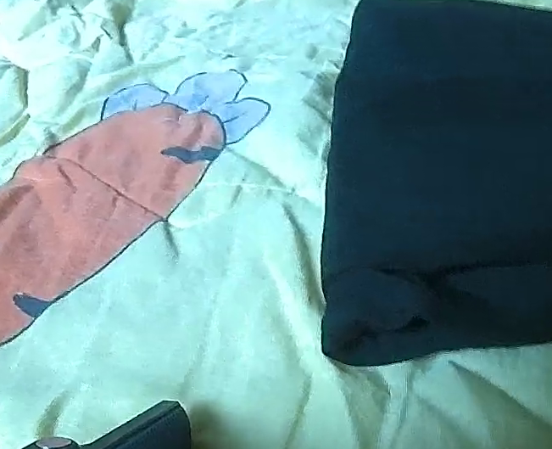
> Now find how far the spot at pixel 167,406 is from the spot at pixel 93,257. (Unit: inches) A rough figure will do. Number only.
4
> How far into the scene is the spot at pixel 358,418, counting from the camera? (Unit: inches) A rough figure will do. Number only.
6
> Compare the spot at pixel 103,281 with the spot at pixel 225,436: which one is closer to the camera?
spot at pixel 225,436
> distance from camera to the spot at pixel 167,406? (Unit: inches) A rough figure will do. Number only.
5
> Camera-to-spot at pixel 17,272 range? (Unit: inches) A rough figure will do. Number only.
8
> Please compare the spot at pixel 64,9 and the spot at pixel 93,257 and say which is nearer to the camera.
spot at pixel 93,257
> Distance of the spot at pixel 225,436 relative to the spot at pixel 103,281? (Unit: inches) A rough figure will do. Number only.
3
